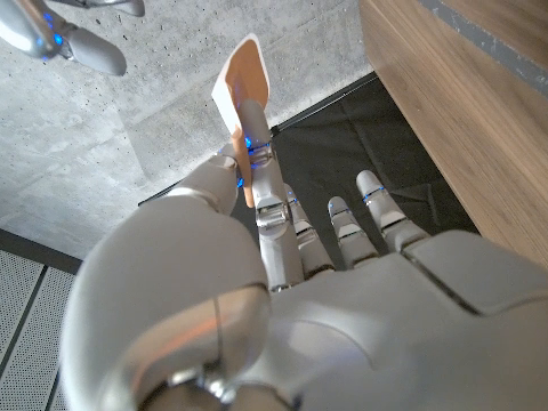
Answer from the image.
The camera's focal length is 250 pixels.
**Question:** How far back from the lens is the bandage near (242,78)? I need it in meters. Roughly is fine.
**Answer:** approx. 0.13 m

**Question:** Which is at a greater distance from the camera, the spot at (305,250) or the spot at (392,65)?
**Answer:** the spot at (392,65)

**Question:** the depth at the spot at (63,295)? I need it in meters. Roughly is fine.
**Answer:** approx. 1.17 m

**Question:** Need depth of the spot at (280,21) from the camera. I need it in meters. Roughly is fine.
**Answer:** approx. 0.65 m

